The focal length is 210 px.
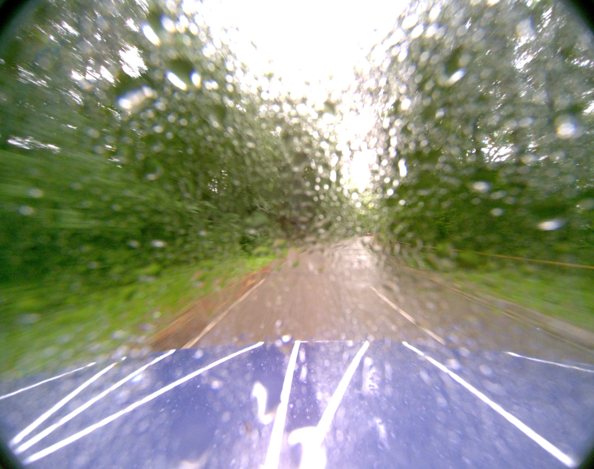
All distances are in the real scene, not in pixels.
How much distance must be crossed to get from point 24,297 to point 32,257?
0.76 metres

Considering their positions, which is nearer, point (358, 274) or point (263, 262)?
point (358, 274)

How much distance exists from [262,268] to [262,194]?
37.6 ft

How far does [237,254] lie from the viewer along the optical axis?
43.3 ft

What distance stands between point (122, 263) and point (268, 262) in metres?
6.80

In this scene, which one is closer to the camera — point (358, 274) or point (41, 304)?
point (41, 304)

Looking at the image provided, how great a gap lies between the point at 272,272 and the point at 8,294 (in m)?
6.92

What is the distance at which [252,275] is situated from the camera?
841cm

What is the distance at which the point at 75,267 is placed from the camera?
4702mm

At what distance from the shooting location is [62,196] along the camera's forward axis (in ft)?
13.4

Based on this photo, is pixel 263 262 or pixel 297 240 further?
pixel 297 240

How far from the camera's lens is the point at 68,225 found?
3.58 m

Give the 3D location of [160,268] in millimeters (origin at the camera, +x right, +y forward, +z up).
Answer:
(-4715, 7121, -1072)

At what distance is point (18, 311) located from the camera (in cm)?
404

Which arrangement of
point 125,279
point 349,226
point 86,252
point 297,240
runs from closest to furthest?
point 86,252, point 125,279, point 297,240, point 349,226

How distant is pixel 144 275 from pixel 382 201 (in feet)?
136

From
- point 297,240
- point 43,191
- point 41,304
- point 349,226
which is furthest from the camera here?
point 349,226

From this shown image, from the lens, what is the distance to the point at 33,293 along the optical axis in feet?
12.9

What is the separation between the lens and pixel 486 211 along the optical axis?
15706 millimetres

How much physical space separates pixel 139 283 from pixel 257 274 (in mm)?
3989

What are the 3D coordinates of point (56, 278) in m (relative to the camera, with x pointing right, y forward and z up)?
(-5.11, 4.41, -0.87)

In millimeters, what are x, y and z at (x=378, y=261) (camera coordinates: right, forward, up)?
(4596, 12022, -1400)

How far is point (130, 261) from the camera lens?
5697mm
